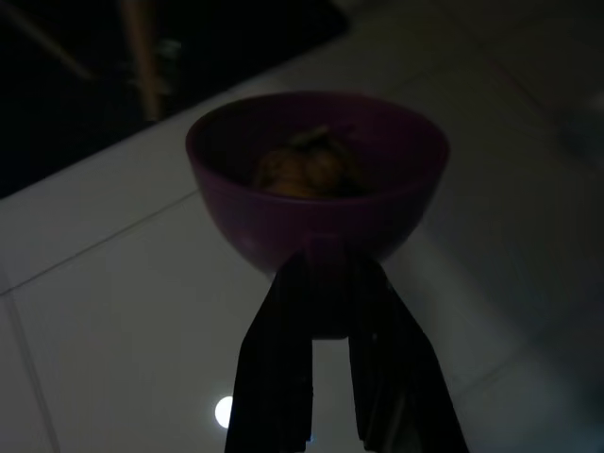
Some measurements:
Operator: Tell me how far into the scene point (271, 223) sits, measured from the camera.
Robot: 107 mm
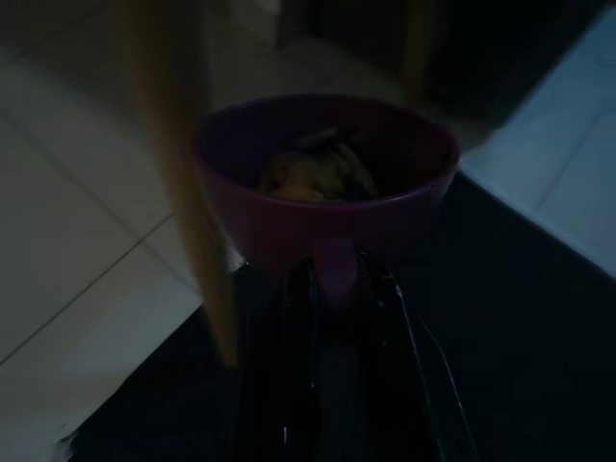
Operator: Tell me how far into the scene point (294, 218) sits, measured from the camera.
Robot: 104 mm
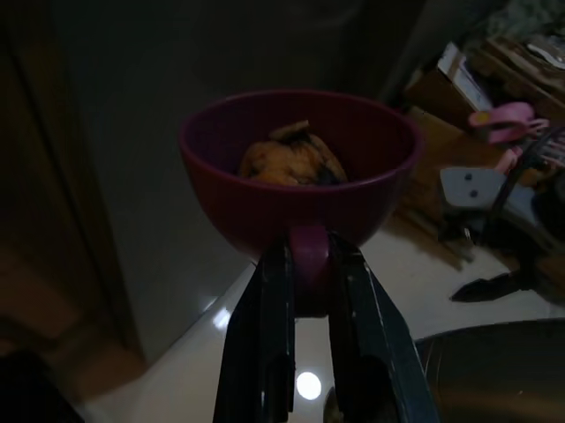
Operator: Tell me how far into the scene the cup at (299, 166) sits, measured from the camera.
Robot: 135 mm
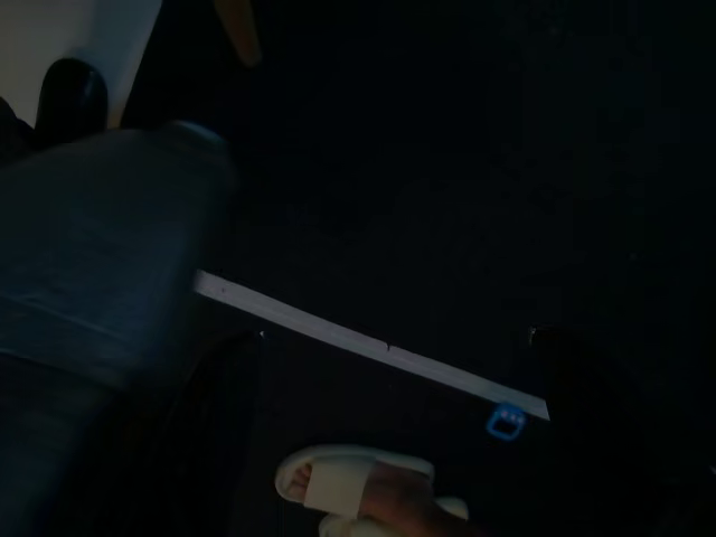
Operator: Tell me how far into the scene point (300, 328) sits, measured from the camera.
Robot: 694 mm
